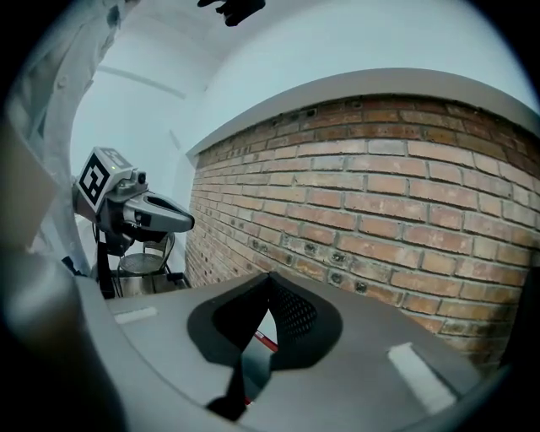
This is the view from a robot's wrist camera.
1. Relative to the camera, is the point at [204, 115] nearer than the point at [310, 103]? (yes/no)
no
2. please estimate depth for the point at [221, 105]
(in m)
0.672 m
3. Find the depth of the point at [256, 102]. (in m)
0.429 m
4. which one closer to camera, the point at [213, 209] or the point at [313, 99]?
the point at [313, 99]
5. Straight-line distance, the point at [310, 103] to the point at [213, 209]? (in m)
0.824 m
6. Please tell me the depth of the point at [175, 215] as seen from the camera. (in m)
0.165 m
